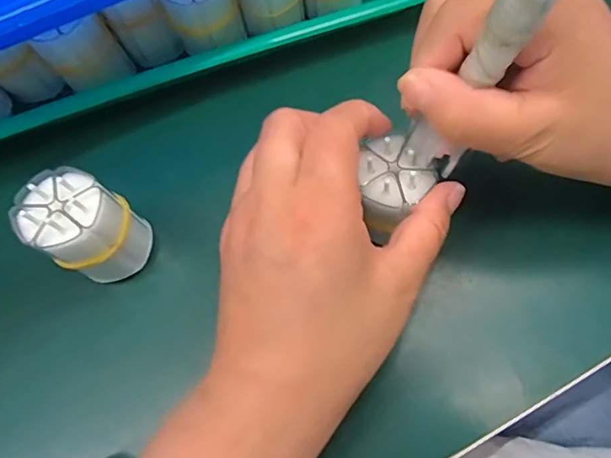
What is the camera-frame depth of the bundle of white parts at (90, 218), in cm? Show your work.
Edges: (21, 188), (145, 266)
Physical span across the view ≈ 7.1 cm
Span in pixels = sqrt((145 - 21)^2 + (266 - 188)^2) = 146 px
Focal length ≈ 500 px
Depth = focal length * physical span / span in pixels = 500 * 7.1 / 146 = 24.3 cm
